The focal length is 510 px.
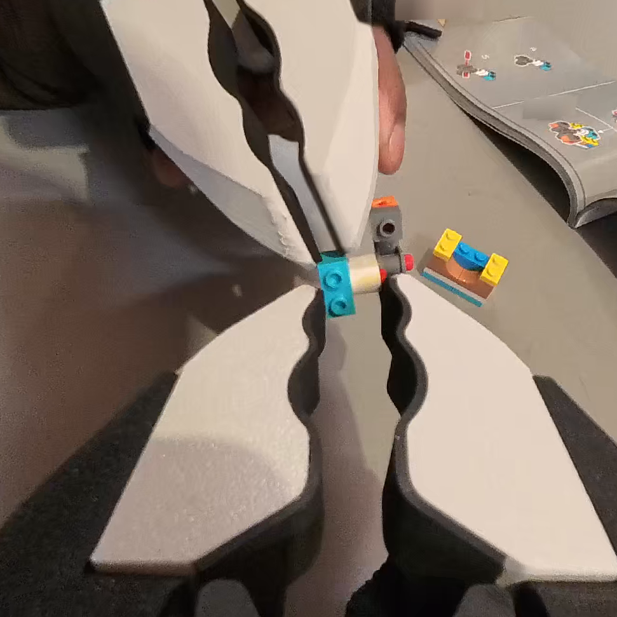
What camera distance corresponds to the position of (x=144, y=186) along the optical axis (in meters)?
0.25

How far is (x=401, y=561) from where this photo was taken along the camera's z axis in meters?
0.08

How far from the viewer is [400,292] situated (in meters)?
0.12

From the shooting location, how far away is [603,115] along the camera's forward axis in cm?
30.1

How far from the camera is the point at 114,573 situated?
2.54 inches

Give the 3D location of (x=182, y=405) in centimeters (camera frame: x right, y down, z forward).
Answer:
(-2.0, 1.7, 8.9)

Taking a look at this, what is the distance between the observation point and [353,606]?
0.16 metres

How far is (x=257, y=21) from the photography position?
13.6 cm

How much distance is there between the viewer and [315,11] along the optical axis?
0.13 m

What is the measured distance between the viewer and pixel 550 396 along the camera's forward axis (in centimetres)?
8.7

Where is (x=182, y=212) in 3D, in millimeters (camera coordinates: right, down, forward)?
(-56, -44, 246)
